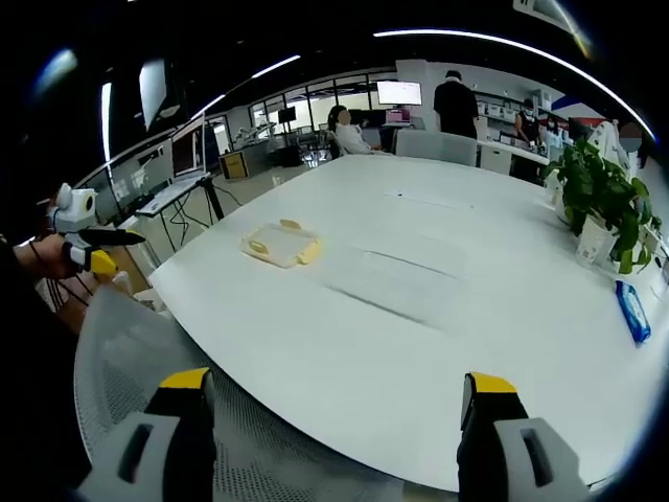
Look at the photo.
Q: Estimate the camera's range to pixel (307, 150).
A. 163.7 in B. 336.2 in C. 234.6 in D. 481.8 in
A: A
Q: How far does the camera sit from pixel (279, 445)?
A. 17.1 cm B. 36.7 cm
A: A
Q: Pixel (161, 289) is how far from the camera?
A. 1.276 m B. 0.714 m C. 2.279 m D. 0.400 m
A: D
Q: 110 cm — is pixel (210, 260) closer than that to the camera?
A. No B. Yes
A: B
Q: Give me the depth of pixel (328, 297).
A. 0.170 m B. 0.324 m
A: B
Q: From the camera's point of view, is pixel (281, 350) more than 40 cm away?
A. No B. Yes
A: A
